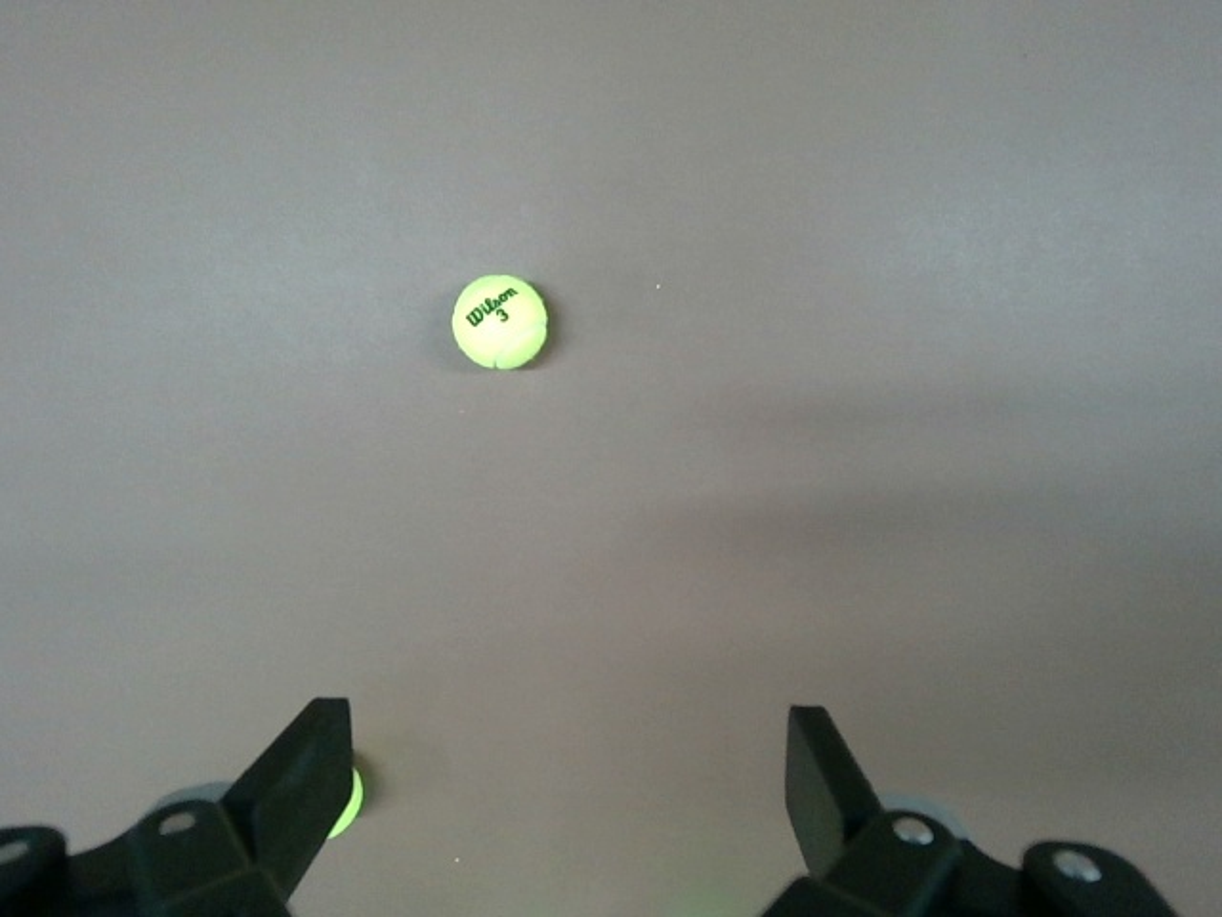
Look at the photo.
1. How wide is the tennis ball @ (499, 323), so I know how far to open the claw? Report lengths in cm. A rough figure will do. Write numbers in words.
Seven centimetres
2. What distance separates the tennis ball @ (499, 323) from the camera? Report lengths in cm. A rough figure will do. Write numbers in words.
Fifty-two centimetres
